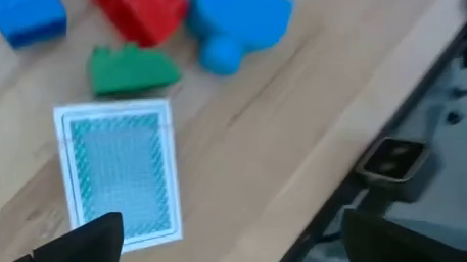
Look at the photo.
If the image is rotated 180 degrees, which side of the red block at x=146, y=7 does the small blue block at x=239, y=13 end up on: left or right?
left
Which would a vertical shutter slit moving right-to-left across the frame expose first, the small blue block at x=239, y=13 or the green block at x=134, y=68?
the small blue block
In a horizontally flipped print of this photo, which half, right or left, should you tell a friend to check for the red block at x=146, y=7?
right
